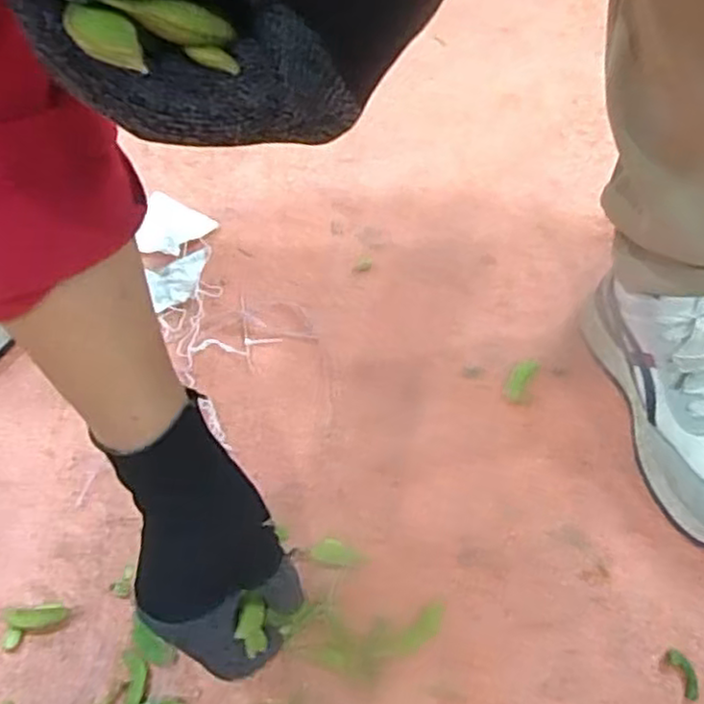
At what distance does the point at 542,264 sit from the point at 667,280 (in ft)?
0.707

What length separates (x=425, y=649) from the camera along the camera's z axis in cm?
43.7

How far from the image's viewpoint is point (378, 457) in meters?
0.533

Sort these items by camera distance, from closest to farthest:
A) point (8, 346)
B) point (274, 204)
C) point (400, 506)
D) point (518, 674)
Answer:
1. point (518, 674)
2. point (400, 506)
3. point (8, 346)
4. point (274, 204)

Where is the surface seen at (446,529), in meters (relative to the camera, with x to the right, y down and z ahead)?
(0.066, 0.124, 0.487)

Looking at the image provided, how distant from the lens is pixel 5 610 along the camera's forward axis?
1.586 ft

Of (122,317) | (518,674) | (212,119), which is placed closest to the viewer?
(212,119)

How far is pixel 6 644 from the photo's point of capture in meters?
0.465

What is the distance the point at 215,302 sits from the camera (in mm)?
661

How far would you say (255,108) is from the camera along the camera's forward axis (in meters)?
0.172

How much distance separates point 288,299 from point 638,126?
355mm

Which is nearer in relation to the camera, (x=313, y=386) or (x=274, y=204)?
(x=313, y=386)

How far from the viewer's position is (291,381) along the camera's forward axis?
23.16 inches

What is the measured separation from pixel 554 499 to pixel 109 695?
1.034ft

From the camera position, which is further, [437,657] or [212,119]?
[437,657]

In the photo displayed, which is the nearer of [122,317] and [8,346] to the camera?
[122,317]

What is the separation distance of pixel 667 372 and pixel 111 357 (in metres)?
0.348

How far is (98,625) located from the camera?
18.40 inches

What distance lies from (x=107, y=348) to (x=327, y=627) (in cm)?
24.1

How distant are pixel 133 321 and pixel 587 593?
0.328 meters

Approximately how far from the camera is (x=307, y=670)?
0.431m

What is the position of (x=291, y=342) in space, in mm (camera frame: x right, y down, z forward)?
(-52, -8, 614)

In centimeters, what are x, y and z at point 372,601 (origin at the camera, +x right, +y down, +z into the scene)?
(1.4, 16.3, 45.8)
